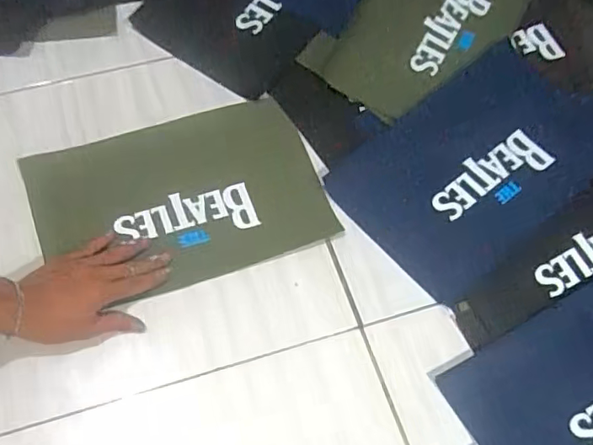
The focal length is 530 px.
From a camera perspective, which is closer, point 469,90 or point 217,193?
point 217,193

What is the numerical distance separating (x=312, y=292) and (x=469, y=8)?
0.472 meters

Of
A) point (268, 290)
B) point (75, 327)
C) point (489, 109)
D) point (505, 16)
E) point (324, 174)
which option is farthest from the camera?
point (505, 16)

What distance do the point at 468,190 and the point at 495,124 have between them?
102mm

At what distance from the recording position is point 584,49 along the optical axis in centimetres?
78.3

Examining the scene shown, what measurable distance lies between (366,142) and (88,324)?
390 mm

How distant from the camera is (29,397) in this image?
48.8 cm

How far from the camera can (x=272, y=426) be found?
533 mm

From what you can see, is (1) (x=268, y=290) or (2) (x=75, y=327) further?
(1) (x=268, y=290)

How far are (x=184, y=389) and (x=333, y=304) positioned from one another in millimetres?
184

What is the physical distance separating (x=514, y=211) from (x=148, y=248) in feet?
1.391

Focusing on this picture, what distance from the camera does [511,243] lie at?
636 millimetres

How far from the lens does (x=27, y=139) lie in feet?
2.037

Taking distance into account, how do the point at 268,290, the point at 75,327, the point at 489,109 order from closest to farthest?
the point at 75,327, the point at 268,290, the point at 489,109

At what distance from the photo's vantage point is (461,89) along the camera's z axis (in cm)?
72.9

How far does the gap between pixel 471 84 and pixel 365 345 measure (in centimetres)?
38.0

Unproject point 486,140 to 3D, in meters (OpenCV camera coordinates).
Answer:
(0.228, -0.094, 0.693)

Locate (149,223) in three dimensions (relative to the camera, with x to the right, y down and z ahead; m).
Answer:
(-0.169, 0.004, 0.593)

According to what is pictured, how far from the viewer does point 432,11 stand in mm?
767

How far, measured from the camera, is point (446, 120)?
70.6cm

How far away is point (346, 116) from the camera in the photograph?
0.688m

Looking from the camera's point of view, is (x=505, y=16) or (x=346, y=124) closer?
(x=346, y=124)

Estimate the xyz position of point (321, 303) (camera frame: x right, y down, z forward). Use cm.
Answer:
(2.5, 9.2, 57.9)
